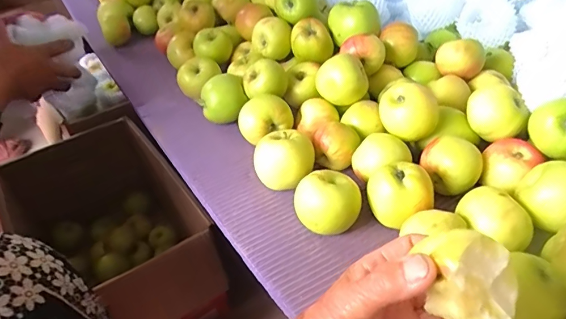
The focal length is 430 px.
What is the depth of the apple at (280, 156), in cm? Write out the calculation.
Edge pixels: (253, 160), (315, 160)
Physical span: about 7.0 cm
Apparent span = 315 - 253 = 62 px
Depth = focal length * physical span / apparent span = 430 * 7.0 / 62 = 48.5 cm
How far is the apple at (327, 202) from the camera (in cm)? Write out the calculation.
Edge pixels: (293, 202), (362, 202)
Physical span: about 7.0 cm
Apparent span = 362 - 293 = 69 px
Depth = focal length * physical span / apparent span = 430 * 7.0 / 69 = 43.6 cm
